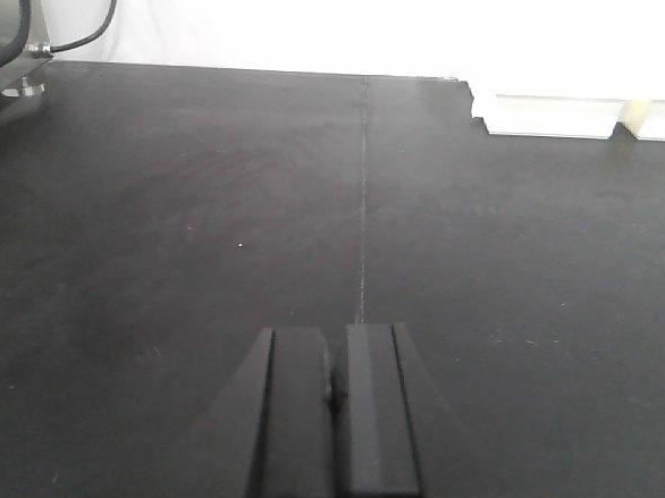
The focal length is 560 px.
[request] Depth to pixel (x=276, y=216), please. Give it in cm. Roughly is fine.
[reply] 45 centimetres
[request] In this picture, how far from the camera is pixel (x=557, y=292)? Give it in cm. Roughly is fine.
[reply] 38 centimetres
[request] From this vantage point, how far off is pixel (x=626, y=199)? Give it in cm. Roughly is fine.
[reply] 49 centimetres
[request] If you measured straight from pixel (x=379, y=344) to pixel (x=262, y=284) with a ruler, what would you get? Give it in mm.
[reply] 281 millimetres
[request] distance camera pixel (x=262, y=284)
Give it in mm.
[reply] 379 millimetres
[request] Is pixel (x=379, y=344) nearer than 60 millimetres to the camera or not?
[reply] No
